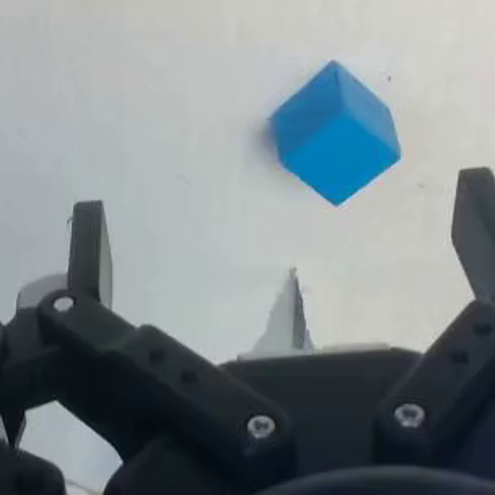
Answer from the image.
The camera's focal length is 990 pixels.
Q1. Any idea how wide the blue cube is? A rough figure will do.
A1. 0.07 m

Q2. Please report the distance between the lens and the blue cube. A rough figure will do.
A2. 0.54 m

